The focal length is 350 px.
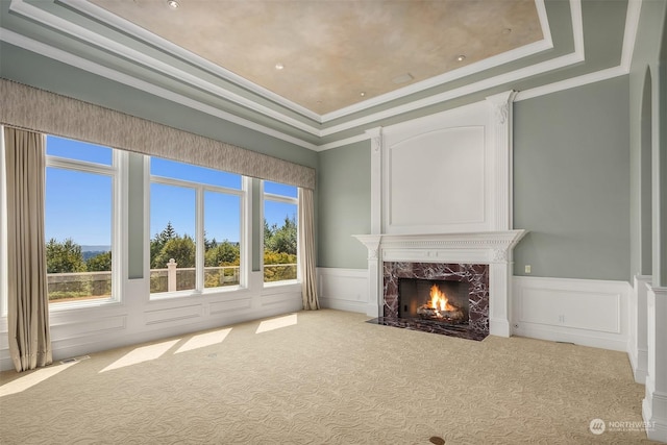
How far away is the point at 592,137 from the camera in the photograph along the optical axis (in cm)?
441

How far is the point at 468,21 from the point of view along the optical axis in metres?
3.59

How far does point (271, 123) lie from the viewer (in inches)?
240

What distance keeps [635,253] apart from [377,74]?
369 cm

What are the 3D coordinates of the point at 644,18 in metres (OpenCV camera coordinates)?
(2.53, -1.66, 2.83)

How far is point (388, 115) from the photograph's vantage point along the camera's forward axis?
19.1ft

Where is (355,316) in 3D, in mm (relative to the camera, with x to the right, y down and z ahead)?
(402, 1682, 6242)

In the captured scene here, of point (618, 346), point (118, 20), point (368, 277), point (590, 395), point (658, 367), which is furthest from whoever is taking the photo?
point (368, 277)

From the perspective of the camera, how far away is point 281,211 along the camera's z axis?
267 inches

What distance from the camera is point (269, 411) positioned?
108 inches

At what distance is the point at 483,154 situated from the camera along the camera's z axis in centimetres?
523

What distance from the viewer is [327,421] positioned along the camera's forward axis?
8.48 ft

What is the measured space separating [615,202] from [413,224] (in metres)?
2.70

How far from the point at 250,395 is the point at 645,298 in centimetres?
377

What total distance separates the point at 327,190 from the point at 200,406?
4.98 metres

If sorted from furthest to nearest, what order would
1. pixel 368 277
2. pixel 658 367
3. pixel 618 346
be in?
pixel 368 277
pixel 618 346
pixel 658 367

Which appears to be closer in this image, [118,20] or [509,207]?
[118,20]

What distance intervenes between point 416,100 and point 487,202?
1.89 meters

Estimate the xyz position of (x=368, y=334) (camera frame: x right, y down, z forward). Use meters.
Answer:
(0.50, 1.61, 5.03)

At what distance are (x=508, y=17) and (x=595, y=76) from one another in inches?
69.0

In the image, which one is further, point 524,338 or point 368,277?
point 368,277

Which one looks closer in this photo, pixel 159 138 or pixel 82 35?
pixel 82 35

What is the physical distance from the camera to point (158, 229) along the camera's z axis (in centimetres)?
497
